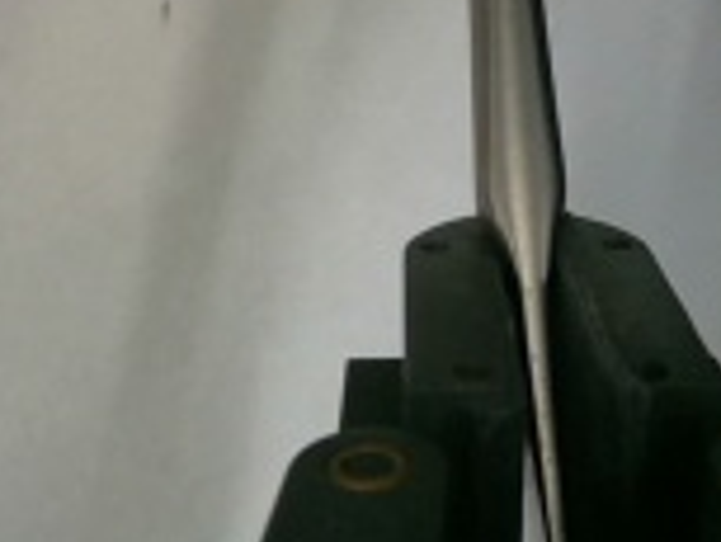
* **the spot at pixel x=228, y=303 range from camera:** 0.175 meters
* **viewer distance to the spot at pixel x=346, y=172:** 0.176 meters
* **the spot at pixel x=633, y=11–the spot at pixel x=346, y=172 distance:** 0.059 meters
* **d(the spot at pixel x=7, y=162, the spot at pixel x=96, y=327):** 0.032 meters
